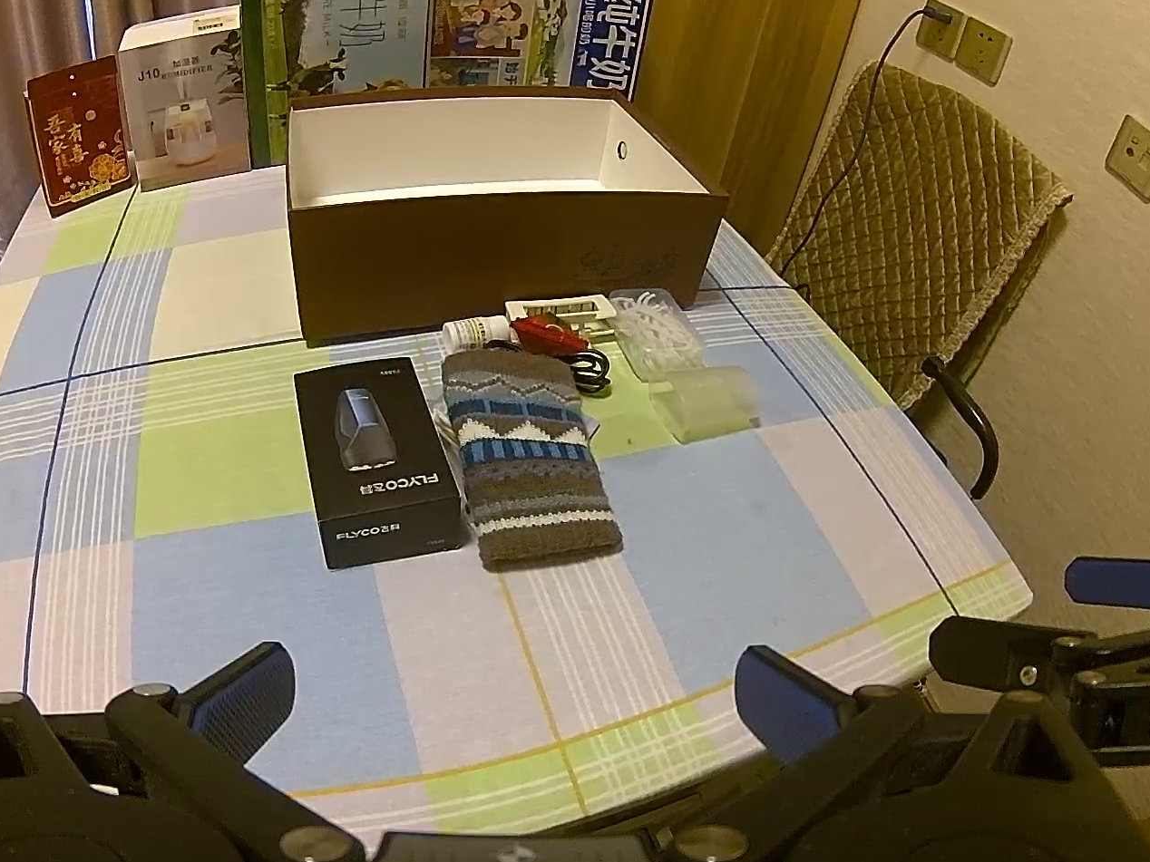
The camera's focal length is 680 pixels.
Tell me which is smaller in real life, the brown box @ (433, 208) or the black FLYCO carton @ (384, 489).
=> The black FLYCO carton.
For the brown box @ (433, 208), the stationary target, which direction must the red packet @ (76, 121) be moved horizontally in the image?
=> Right.
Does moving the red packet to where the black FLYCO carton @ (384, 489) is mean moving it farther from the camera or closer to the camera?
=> Closer.
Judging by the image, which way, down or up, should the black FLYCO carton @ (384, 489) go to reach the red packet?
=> Up.
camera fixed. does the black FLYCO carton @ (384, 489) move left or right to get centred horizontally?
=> Right.
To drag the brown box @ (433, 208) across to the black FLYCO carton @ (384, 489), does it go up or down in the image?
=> Down.
